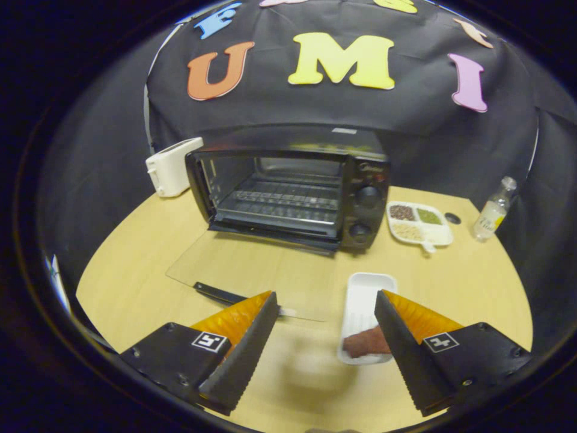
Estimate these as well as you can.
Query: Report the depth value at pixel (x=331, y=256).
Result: ~0.338 meters
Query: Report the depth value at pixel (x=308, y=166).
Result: ~0.505 meters
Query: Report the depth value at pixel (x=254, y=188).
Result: ~0.469 meters
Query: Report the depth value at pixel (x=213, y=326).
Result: ~0.089 meters
